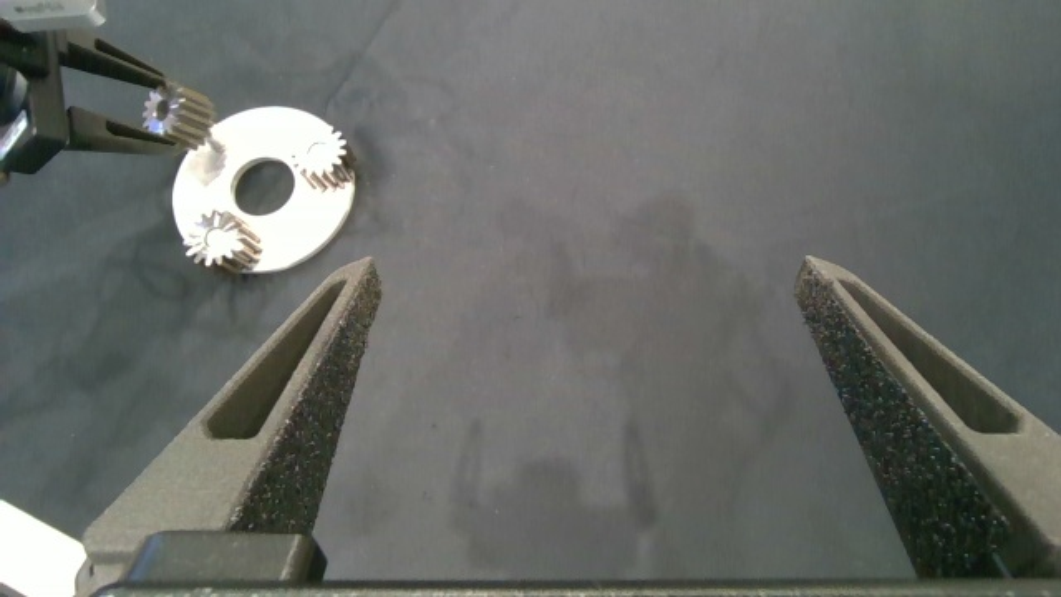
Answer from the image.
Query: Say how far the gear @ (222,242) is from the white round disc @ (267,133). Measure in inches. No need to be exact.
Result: 4 inches
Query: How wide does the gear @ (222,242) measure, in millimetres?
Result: 40 millimetres
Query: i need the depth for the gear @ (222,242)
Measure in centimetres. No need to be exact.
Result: 40 centimetres
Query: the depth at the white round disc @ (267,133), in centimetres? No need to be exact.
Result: 43 centimetres
